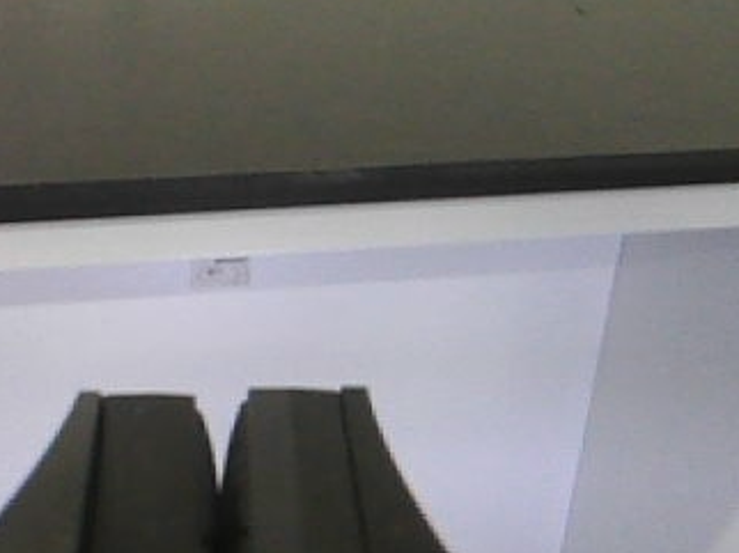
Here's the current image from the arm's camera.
pixel (125,379) vs pixel (26,489) farther:
pixel (125,379)
pixel (478,76) vs pixel (652,361) farther:
pixel (652,361)
pixel (131,414) vs pixel (448,120) farther:
pixel (448,120)
pixel (423,418) depth (from camera):
123.3 centimeters
pixel (26,489) to pixel (448,120) straight line:
62.7 centimeters
